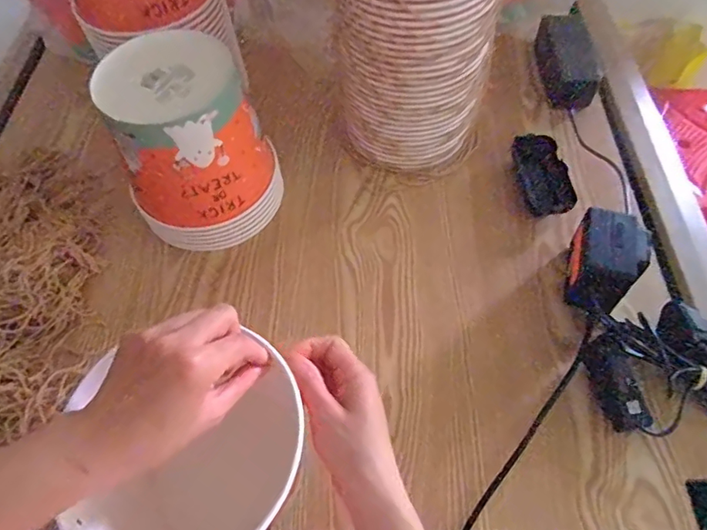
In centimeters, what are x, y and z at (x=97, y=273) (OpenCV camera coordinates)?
(-27.3, 0.9, 53.2)

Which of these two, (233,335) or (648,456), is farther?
(648,456)

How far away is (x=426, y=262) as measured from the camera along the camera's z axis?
1.783ft

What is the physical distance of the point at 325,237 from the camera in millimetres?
560

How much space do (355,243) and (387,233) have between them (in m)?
0.038

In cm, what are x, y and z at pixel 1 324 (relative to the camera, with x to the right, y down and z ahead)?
(-33.9, 5.8, 48.1)

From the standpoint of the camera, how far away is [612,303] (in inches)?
18.62

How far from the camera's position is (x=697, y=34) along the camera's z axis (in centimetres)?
95.3

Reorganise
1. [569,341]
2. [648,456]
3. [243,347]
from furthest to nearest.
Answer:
1. [569,341]
2. [648,456]
3. [243,347]

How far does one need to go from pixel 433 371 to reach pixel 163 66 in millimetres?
382

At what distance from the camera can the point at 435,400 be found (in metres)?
0.467

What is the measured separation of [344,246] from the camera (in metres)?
0.553

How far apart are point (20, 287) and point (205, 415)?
1.020 feet

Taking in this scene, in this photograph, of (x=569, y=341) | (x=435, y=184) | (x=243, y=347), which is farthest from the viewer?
(x=435, y=184)

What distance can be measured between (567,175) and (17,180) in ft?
2.079

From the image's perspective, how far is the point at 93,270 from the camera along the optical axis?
533 millimetres

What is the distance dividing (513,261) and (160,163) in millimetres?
369

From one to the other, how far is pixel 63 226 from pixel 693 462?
0.654 metres

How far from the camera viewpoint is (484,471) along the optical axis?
42.4 cm

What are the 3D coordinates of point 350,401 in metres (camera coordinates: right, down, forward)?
(-0.002, 0.095, 0.348)

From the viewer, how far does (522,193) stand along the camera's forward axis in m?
0.576

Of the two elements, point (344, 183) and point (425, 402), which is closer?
point (425, 402)

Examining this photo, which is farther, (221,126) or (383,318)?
(383,318)
